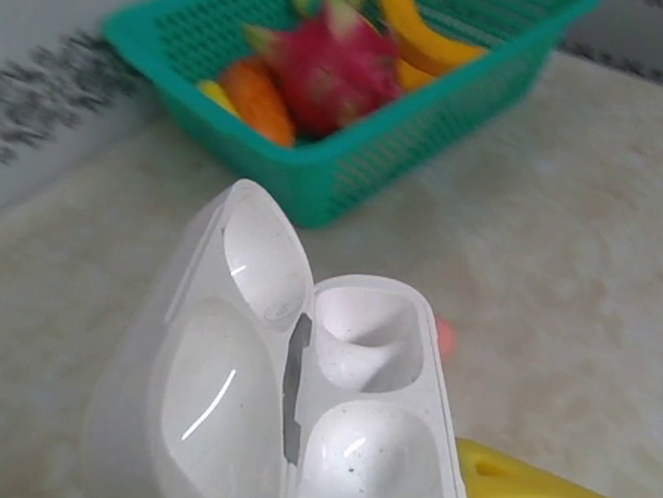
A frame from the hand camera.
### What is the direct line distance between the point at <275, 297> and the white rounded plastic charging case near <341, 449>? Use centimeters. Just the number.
2.5

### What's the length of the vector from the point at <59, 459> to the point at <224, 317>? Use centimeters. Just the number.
33.2

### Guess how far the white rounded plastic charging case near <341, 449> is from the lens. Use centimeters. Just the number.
7.2

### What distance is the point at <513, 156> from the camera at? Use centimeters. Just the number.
51.1

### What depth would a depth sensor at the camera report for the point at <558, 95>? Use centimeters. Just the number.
57.2

